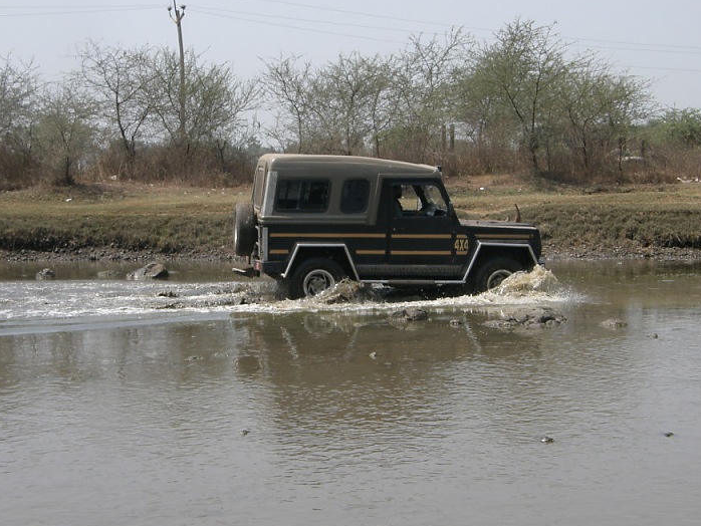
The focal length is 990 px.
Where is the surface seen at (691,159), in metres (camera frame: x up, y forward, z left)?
(3.62, 34.68, -11.89)

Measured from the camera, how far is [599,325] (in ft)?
44.2

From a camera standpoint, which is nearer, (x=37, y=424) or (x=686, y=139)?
(x=37, y=424)

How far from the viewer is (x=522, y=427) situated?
846cm

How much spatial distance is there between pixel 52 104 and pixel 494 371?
89.3 feet

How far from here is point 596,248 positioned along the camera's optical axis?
23.3 metres

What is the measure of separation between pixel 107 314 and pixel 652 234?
46.9ft

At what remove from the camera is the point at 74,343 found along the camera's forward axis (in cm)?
1224

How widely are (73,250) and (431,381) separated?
15.0 m

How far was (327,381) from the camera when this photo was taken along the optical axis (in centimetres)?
1022

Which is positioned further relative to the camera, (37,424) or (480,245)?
(480,245)

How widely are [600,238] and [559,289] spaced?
711cm

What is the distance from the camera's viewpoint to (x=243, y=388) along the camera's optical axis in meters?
9.92

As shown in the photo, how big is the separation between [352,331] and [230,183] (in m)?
21.8

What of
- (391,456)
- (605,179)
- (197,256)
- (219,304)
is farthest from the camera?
(605,179)

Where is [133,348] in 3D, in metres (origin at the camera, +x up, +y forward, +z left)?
(-1.04, 11.99, 2.62)

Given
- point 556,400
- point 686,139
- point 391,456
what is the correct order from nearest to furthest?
point 391,456 < point 556,400 < point 686,139

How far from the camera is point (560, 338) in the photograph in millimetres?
12532

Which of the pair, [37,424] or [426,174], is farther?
[426,174]

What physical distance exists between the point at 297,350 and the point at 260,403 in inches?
101

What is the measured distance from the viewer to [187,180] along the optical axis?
112 ft

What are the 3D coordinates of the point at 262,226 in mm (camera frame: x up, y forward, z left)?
(560, 15173, 1343)

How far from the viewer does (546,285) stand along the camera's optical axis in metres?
16.0
